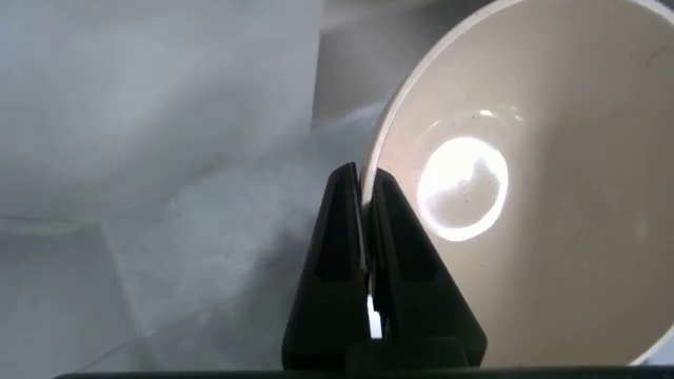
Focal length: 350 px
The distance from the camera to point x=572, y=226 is sixteen centimetres.
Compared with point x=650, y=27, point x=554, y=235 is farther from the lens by five centimetres.
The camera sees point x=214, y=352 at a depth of sixty-eight centimetres.
